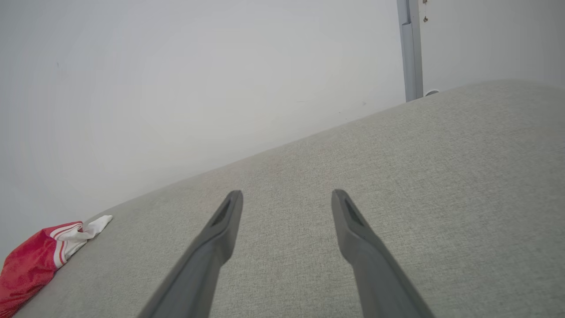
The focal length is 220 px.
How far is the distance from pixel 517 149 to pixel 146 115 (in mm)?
703

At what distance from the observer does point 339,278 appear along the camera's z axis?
190 millimetres

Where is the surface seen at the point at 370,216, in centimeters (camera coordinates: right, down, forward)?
(9.0, 6.0, 22.2)

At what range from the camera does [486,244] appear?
16.5 cm

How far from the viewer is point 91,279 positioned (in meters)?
0.325

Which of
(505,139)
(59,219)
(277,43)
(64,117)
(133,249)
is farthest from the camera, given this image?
(59,219)

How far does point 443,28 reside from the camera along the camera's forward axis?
49.0cm

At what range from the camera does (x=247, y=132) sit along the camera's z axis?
589 mm

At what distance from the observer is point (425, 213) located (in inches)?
7.96

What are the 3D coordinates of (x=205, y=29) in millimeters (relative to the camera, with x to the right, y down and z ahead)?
(-162, -271, 456)

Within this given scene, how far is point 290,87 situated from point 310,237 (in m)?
0.383

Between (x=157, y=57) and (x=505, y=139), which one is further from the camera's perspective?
(x=157, y=57)

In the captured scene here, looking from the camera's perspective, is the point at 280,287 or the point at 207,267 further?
the point at 280,287

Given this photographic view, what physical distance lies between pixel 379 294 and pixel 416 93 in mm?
652

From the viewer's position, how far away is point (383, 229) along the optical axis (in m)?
0.207

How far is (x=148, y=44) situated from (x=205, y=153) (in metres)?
0.296

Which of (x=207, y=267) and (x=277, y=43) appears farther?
(x=277, y=43)

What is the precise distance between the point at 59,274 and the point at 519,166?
2.303 ft

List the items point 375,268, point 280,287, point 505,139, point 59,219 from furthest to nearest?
1. point 59,219
2. point 505,139
3. point 280,287
4. point 375,268

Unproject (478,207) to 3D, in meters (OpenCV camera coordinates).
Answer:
(0.175, 0.045, 0.188)

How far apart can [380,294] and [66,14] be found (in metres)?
0.717

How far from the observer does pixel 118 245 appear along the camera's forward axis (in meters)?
0.370

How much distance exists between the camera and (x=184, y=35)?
1.518 feet
